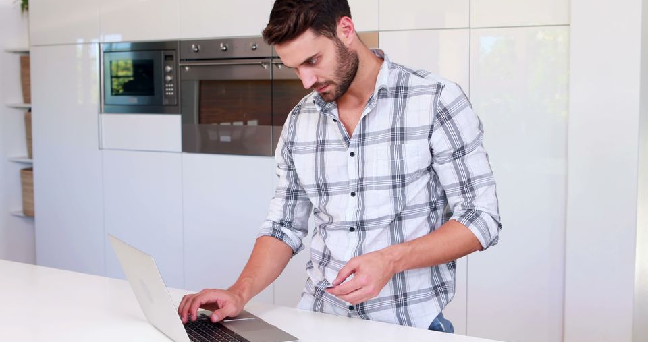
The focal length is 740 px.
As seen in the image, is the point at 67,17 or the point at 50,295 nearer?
the point at 50,295

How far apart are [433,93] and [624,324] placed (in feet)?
5.04

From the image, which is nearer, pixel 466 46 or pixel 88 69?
pixel 466 46

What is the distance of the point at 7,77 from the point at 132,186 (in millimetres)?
1473

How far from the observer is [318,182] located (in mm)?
1808

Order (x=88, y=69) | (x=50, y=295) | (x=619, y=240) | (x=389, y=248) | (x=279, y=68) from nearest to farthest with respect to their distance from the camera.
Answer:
(x=389, y=248), (x=50, y=295), (x=619, y=240), (x=279, y=68), (x=88, y=69)

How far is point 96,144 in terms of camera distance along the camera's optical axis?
416 centimetres

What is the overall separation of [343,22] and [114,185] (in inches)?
108

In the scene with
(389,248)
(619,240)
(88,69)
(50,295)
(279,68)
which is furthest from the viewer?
(88,69)

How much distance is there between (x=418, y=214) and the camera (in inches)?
68.1

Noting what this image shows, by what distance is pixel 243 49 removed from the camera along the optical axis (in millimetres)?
3581

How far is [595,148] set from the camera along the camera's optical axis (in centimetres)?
273

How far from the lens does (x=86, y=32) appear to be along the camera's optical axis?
412cm

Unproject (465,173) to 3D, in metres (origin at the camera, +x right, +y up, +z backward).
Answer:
(0.32, -0.01, -1.66)

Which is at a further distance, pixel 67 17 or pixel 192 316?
pixel 67 17

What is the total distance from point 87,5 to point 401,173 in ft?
9.73

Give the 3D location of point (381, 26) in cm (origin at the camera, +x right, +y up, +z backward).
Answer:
(25, 63, -318)

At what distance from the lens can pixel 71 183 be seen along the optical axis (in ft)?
14.0

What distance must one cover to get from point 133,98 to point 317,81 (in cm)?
253

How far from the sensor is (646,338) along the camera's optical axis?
114 inches

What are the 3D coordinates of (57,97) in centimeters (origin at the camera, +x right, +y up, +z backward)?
(-154, 43, -428)

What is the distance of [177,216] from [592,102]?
2.17m

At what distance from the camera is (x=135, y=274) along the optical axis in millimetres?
1558
